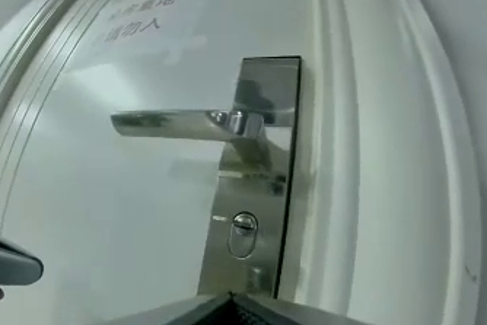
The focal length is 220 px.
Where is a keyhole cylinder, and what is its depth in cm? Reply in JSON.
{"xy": [244, 233], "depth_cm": 19.1}
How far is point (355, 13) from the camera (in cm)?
19.3
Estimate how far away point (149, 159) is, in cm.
24.8
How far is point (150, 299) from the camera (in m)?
0.203
